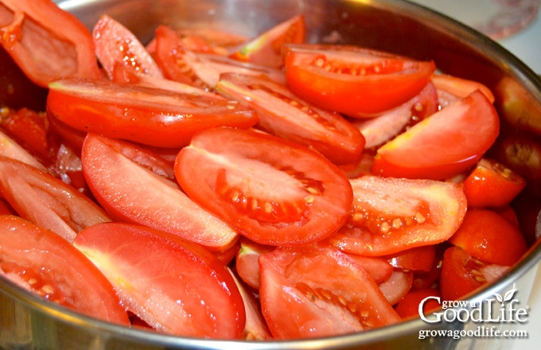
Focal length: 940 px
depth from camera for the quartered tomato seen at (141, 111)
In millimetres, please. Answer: I'd estimate 317 mm.
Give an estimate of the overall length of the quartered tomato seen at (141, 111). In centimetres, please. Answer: I'd say 7.2 cm.
